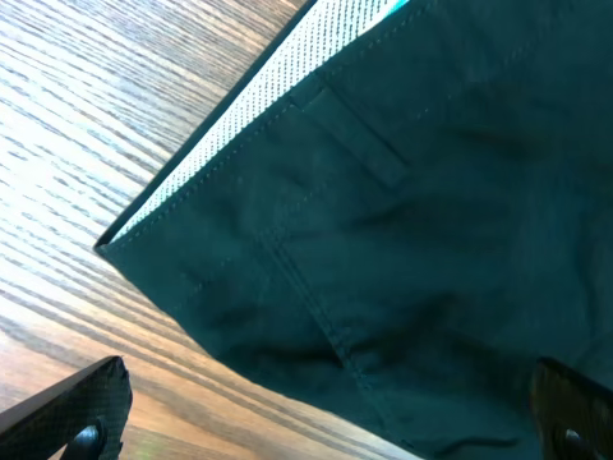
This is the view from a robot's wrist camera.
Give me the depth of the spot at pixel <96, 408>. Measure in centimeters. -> Roughly 8.5 centimeters.
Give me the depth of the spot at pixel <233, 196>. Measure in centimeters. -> Roughly 16.8 centimeters.
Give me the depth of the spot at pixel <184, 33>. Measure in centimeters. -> Roughly 14.0 centimeters.
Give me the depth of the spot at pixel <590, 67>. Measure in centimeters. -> Roughly 14.9 centimeters.
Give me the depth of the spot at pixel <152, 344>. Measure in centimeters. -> Roughly 20.0 centimeters.
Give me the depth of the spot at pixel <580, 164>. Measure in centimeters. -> Roughly 16.7 centimeters.
